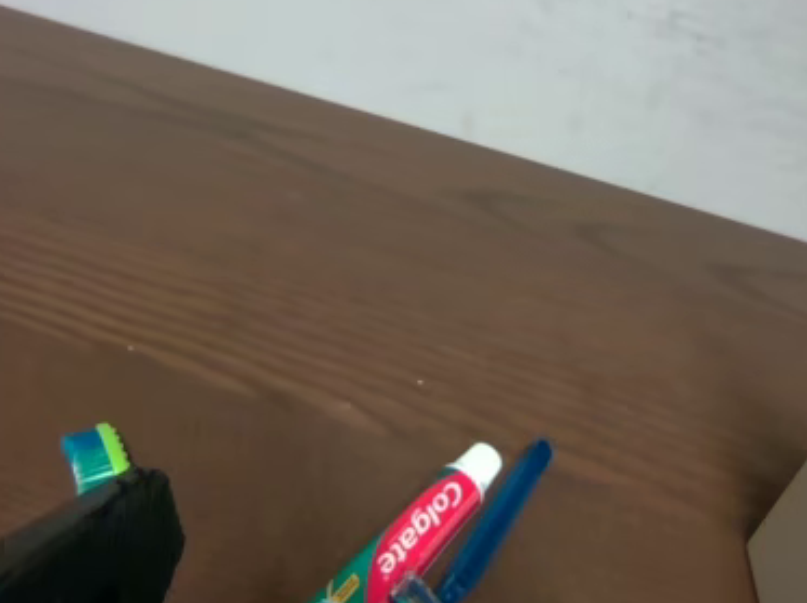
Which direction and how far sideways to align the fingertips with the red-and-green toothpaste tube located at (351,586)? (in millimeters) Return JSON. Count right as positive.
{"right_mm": -48}

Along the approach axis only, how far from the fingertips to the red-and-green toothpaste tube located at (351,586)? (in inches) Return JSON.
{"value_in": 3.7}

